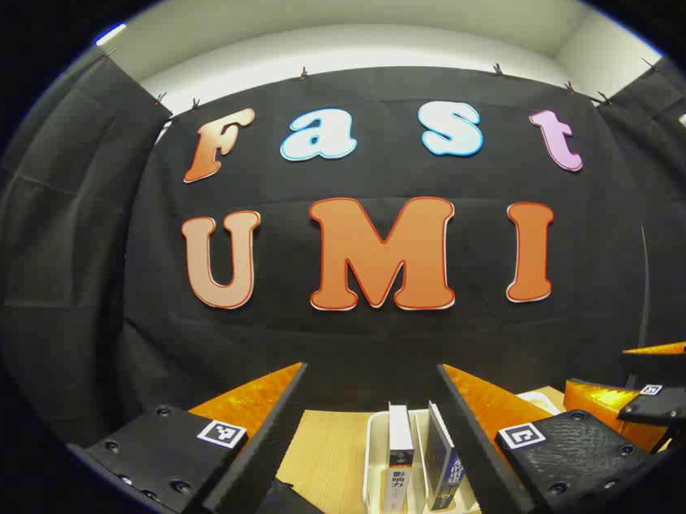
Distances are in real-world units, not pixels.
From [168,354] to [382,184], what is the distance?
80.5 cm

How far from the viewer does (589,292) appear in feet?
1.42

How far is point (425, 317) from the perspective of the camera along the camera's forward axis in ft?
1.64

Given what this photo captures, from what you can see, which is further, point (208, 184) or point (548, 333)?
point (208, 184)

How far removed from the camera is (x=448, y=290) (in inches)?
19.14

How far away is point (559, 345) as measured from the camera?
1.444 feet

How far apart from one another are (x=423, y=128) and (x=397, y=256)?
336mm

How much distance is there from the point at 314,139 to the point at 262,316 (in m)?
0.47

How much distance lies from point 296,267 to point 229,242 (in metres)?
0.19

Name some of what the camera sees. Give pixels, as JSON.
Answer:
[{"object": "pale wooden table", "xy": [330, 463]}]

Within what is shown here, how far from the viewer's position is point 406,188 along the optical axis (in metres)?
0.51

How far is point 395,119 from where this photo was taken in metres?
0.51

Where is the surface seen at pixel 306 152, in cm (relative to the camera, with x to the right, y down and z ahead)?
(-8.6, -26.4, 54.1)

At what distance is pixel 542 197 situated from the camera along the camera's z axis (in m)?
0.46

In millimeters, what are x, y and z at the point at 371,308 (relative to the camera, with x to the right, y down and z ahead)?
(58, 119, 516)

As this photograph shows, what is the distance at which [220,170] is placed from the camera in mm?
593

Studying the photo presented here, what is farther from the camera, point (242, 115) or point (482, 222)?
point (242, 115)
